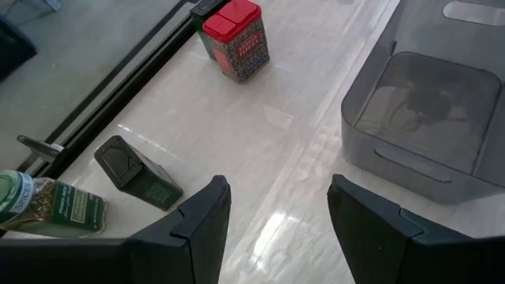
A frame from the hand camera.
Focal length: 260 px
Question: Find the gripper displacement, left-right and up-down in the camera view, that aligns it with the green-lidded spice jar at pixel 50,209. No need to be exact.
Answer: About 20 cm to the left and 8 cm down.

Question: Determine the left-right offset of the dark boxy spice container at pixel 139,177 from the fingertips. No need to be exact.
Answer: My estimate is 11 cm to the left.

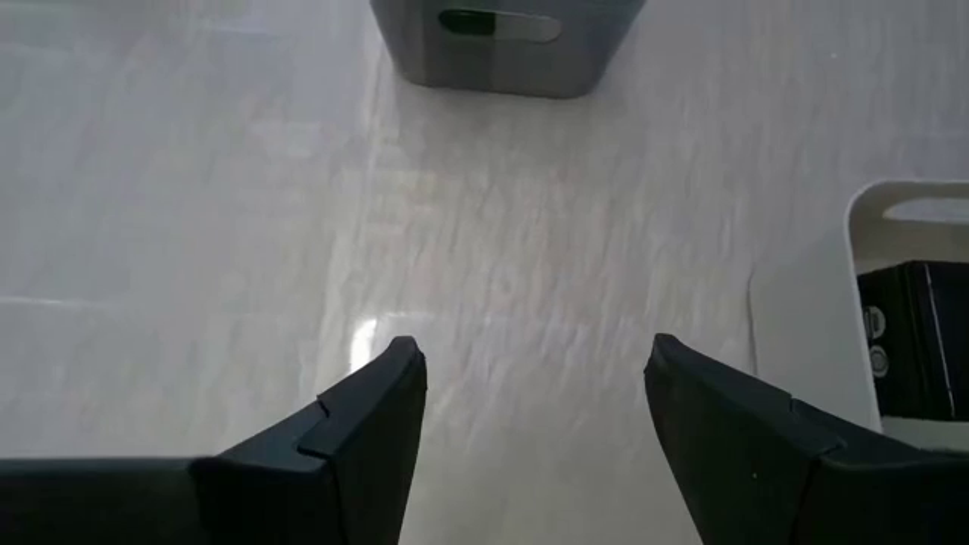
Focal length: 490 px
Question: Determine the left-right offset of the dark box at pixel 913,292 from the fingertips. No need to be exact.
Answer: My estimate is 15 cm to the right.

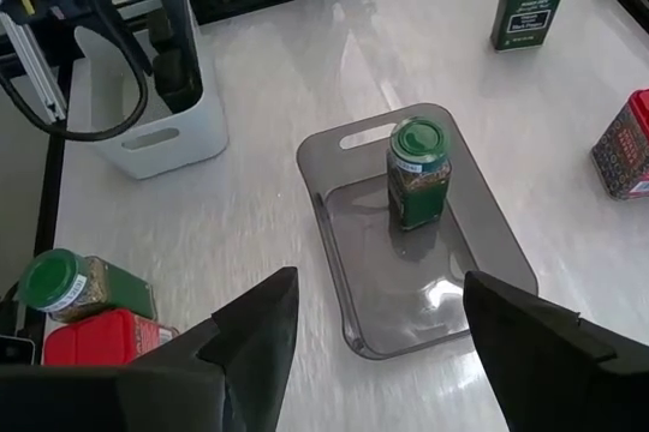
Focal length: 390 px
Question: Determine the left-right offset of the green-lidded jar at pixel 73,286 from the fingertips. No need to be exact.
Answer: My estimate is 21 cm to the left.

